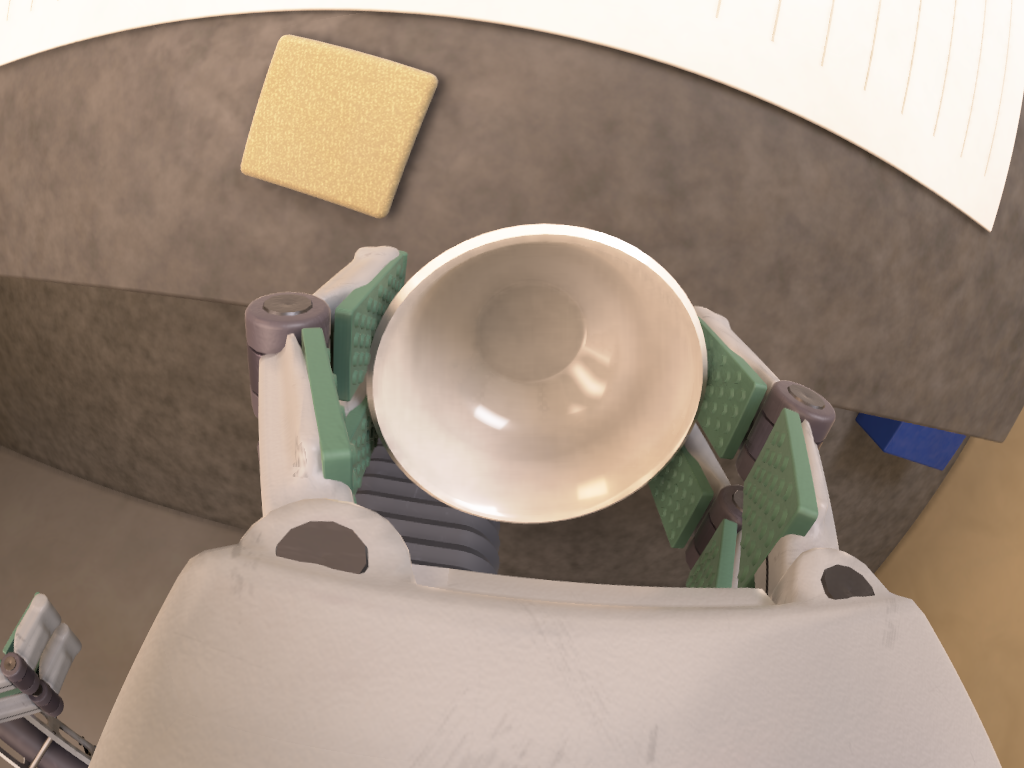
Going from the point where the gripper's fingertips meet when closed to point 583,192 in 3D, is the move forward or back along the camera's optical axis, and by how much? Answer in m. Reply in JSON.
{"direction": "forward", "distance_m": 0.344}

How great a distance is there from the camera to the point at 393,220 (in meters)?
0.485

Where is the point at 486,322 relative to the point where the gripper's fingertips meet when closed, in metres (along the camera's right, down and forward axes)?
(-0.013, -0.016, 0.011)

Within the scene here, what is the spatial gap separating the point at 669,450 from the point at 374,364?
0.246ft

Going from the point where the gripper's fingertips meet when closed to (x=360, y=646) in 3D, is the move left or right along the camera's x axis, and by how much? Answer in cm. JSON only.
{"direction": "left", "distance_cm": 1.7}

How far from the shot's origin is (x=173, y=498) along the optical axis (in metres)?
1.752

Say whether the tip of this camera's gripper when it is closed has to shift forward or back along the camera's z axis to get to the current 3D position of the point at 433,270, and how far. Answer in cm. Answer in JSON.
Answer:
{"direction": "back", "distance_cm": 3.6}

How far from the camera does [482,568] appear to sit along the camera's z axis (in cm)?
72.1

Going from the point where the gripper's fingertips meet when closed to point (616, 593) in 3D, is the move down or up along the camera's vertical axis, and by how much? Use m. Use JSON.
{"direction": "down", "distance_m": 0.022}

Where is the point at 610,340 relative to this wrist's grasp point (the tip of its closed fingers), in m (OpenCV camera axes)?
(0.023, -0.011, 0.011)

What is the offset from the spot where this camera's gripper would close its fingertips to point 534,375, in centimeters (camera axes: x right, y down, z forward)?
(0.1, -0.1, 2.1)

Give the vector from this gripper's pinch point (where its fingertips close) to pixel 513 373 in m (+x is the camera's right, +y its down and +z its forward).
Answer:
(-0.005, -0.002, 0.020)

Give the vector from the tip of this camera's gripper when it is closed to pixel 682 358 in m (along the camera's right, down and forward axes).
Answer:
(0.035, -0.005, -0.017)

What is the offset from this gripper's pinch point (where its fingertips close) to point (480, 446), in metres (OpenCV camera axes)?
(-0.015, 0.020, 0.013)

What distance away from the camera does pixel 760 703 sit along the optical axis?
2.9 cm

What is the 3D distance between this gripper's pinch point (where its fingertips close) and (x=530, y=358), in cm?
1.9

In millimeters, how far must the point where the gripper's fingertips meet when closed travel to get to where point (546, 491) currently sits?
32

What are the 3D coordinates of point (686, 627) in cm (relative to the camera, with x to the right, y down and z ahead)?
(1.5, 2.0, 3.6)

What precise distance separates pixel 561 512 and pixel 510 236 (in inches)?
2.95

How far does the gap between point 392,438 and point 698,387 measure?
7.4cm
